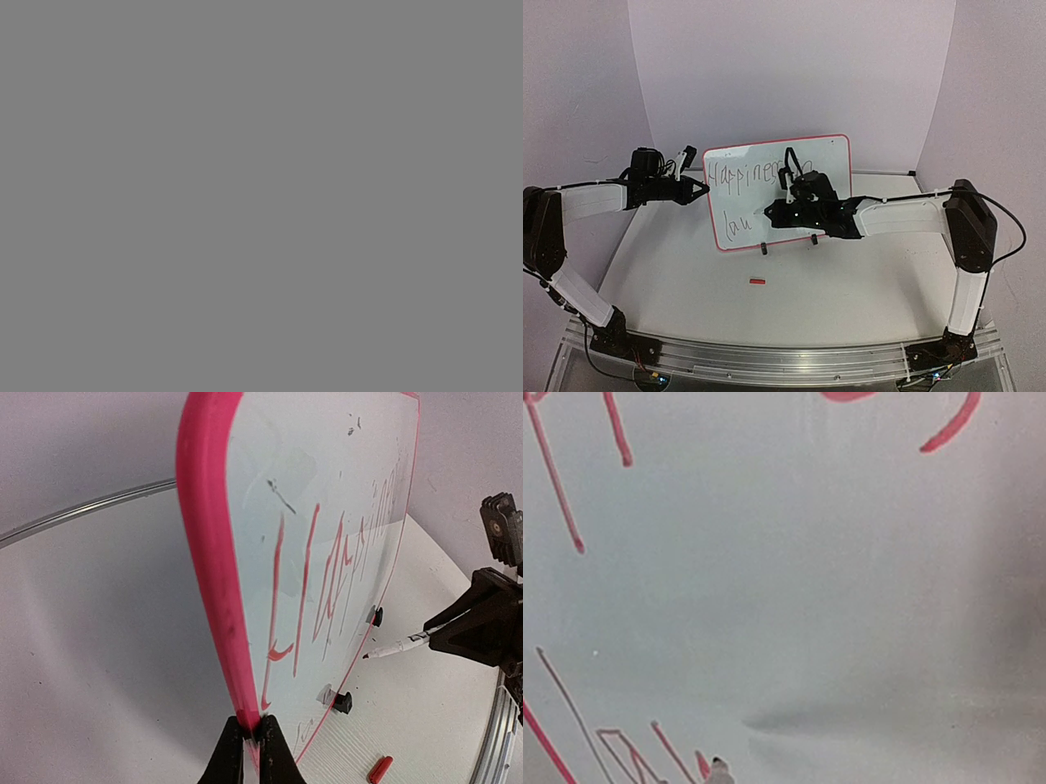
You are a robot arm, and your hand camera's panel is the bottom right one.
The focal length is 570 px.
pixel (722, 676) camera distance (centimeters): 14.9
pixel (702, 417) camera distance (centimeters): 10.7
pixel (737, 463) camera distance (centimeters): 11.0
pixel (980, 405) camera distance (centimeters): 8.4
pixel (828, 640) camera distance (centimeters): 12.5
pixel (794, 683) camera distance (centimeters): 13.8
pixel (848, 762) camera range (centimeters): 14.6
measured distance pixel (828, 640) to pixel (702, 417) (centimeters): 5.5
